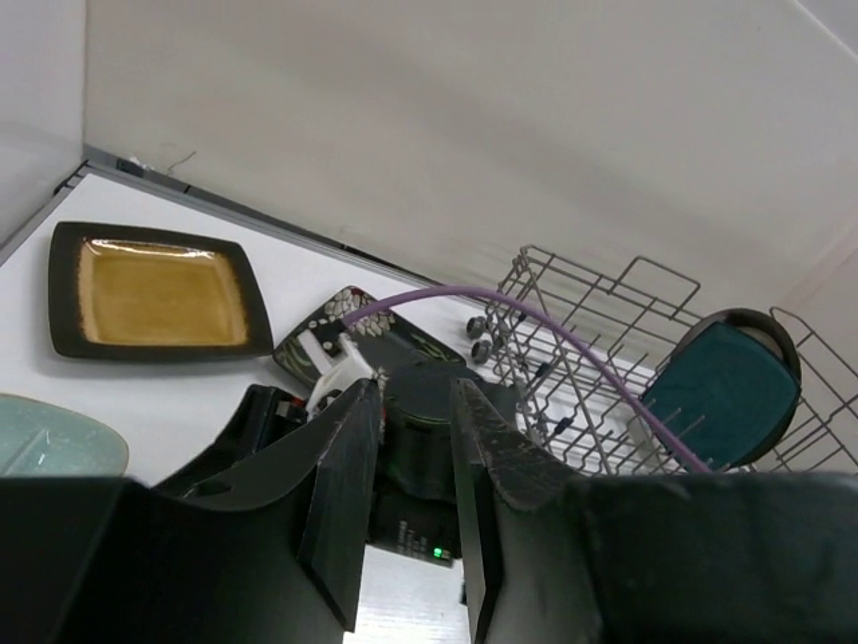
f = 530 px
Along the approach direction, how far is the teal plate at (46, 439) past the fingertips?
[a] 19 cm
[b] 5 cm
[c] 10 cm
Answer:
[c]
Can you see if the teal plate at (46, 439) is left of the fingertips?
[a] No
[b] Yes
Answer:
[b]
